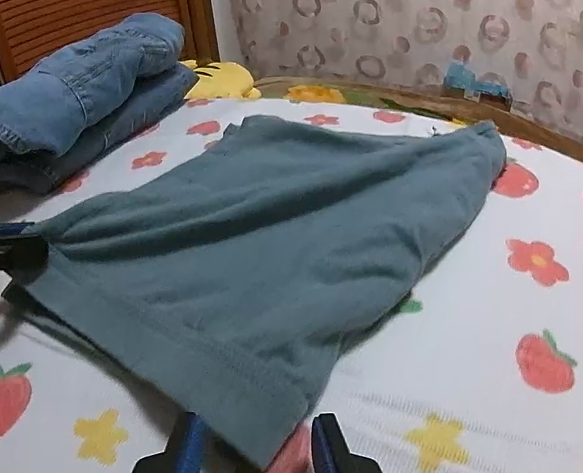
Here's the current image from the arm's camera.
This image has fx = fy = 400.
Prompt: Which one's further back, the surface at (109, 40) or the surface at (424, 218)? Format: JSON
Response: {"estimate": "surface at (109, 40)"}

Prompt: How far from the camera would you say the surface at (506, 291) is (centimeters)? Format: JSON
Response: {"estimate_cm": 19.6}

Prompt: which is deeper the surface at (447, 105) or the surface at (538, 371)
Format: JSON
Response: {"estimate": "surface at (447, 105)"}

